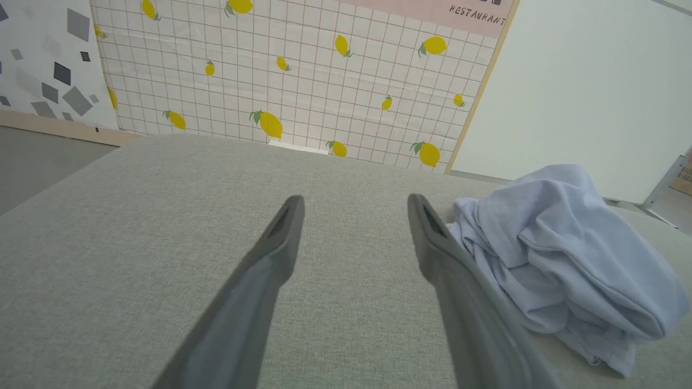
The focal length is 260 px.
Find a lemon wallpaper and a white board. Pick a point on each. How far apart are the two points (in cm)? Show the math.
Lemon wallpaper: pixel (332, 76), depth ≈ 86.3 cm
White board: pixel (585, 104), depth ≈ 102.9 cm
Difference in the image plane ≈ 101.2 cm
Depth difference = 102.9 − 86.3 = 16.6 cm
Straight-line distance = √(difference in the image plane² + depth difference²) = √(101.2² + 16.6²) = 102.6 cm
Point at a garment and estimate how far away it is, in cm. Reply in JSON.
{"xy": [590, 285], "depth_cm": 18.4}
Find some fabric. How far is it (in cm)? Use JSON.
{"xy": [126, 242], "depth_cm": 23.3}
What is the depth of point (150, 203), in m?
0.281
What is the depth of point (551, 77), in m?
0.982
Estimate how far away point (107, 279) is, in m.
0.200
